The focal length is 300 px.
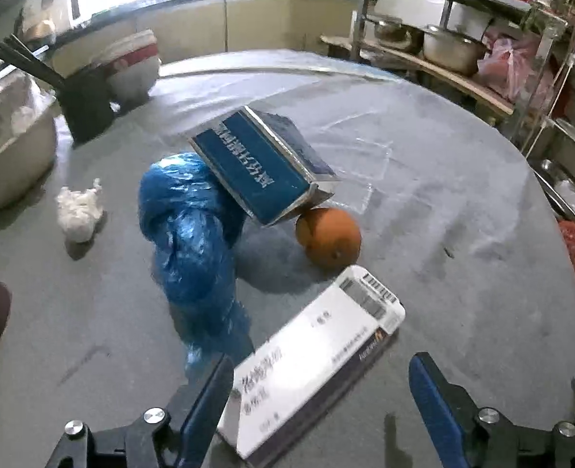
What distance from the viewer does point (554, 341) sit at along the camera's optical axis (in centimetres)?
15.2

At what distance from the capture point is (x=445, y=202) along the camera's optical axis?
247 mm

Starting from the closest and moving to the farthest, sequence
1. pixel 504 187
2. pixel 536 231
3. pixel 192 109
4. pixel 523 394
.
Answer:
pixel 523 394 → pixel 536 231 → pixel 504 187 → pixel 192 109

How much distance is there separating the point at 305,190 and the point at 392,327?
89 millimetres

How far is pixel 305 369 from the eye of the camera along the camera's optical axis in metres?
0.136

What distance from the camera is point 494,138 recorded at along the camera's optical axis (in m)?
0.336

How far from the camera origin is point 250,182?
16.1 cm

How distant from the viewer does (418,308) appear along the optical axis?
0.577 ft

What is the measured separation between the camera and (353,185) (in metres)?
0.256

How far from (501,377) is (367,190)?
0.185 metres

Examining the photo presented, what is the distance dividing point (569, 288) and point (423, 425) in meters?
0.211

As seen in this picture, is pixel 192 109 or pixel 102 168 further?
pixel 192 109

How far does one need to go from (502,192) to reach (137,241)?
361mm

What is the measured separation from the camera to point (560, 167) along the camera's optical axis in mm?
694

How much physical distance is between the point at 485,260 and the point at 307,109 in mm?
274

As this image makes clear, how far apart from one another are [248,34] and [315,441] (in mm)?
1596

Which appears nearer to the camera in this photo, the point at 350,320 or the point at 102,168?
the point at 350,320

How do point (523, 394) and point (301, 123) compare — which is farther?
point (301, 123)

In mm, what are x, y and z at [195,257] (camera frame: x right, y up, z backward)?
(-46, -11, -142)

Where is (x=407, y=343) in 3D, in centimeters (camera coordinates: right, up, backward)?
(7.3, -6.5, -16.0)

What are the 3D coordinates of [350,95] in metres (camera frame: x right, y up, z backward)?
(0.087, 0.212, -0.405)

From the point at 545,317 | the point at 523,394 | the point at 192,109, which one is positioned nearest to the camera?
the point at 523,394

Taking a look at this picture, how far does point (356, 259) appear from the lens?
0.200 meters
